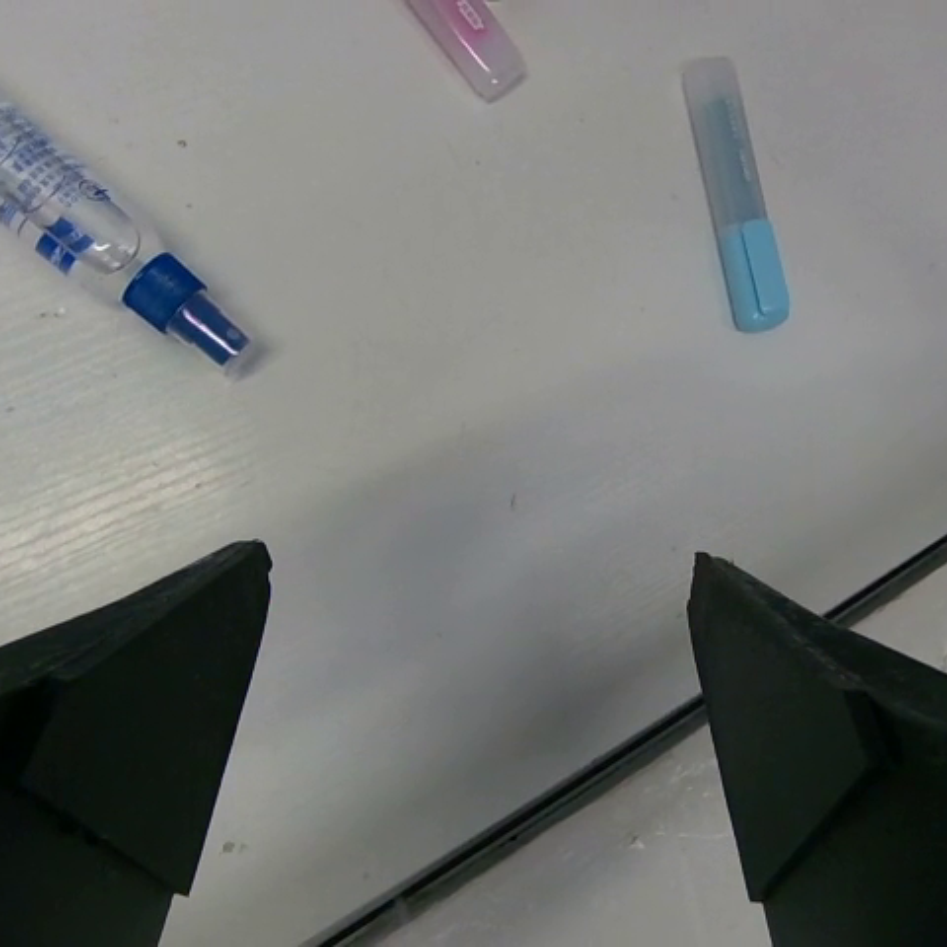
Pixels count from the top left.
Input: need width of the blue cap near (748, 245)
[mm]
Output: 23 millimetres
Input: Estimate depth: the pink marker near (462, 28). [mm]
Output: 297 millimetres
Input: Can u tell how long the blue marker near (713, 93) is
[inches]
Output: 4.8 inches
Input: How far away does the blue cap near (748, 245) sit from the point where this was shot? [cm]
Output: 33.0 centimetres
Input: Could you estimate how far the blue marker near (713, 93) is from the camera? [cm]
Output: 34.0 centimetres
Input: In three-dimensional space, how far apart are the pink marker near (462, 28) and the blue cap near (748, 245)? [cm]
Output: 14.5 centimetres
